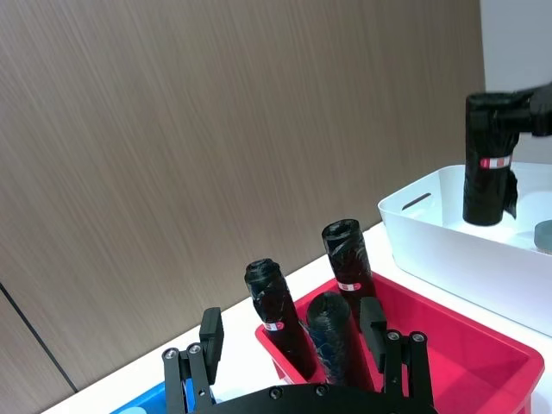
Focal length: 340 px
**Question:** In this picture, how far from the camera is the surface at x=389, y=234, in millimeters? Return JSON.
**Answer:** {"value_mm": 538}

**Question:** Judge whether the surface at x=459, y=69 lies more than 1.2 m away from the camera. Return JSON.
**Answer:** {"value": false}

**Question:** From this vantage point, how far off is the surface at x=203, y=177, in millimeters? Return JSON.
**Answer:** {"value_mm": 548}

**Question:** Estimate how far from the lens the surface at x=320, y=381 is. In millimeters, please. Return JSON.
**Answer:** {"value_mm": 404}

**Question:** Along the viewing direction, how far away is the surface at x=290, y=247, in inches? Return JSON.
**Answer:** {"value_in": 25.5}

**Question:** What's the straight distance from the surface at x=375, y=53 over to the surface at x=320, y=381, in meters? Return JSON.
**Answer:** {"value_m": 0.577}

